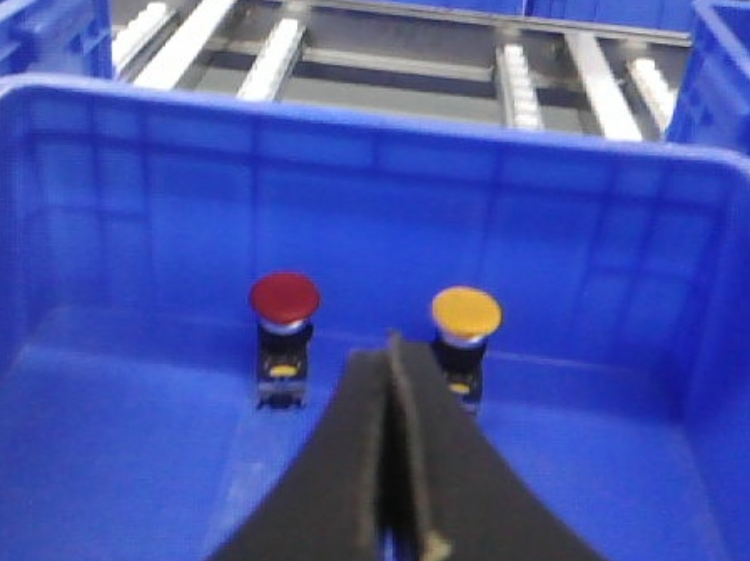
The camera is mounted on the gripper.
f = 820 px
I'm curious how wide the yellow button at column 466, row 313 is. around 3.6cm
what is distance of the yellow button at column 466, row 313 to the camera around 43.1cm
